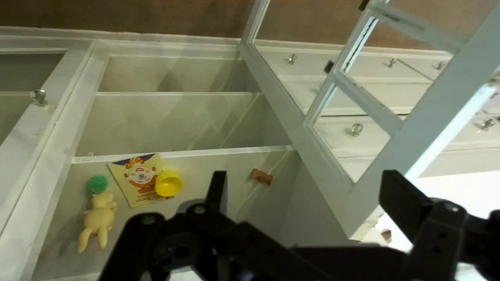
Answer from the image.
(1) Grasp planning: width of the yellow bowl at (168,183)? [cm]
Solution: ~5.8 centimetres.
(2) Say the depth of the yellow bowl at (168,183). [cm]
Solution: ~62.9 centimetres.
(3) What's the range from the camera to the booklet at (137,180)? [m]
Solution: ~0.634 metres.
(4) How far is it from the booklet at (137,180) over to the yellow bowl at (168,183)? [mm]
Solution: ~70 millimetres.
